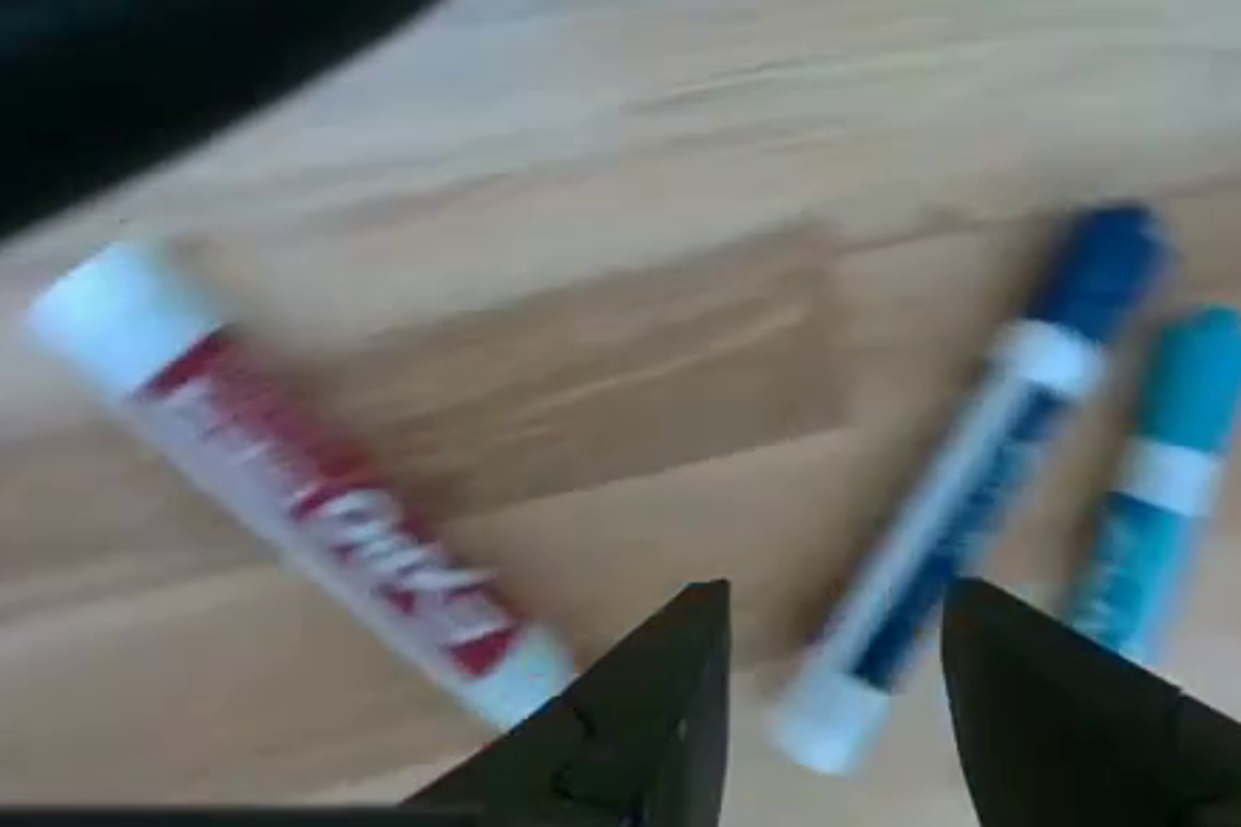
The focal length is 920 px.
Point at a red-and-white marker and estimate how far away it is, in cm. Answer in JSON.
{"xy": [302, 501], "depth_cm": 13.6}
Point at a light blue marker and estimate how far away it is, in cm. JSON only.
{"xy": [1154, 473], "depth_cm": 18.8}
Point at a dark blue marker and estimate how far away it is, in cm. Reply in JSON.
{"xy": [966, 487], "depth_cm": 17.0}
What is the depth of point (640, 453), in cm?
16.7
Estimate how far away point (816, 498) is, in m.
0.18
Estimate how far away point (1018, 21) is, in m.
0.17
